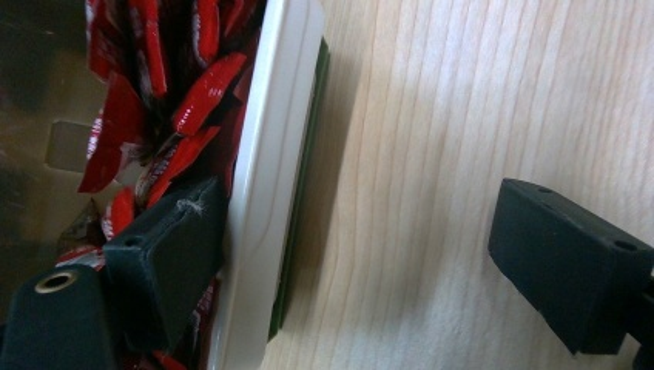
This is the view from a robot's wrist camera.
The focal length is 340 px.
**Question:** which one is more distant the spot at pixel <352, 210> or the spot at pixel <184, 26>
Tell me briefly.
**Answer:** I'd go with the spot at pixel <352, 210>.

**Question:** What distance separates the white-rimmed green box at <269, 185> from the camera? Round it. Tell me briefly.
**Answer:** Approximately 10 cm.

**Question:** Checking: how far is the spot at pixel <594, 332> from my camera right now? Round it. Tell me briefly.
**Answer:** I'd estimate 6 cm.

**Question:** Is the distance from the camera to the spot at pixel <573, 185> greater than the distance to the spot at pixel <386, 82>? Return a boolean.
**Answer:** False

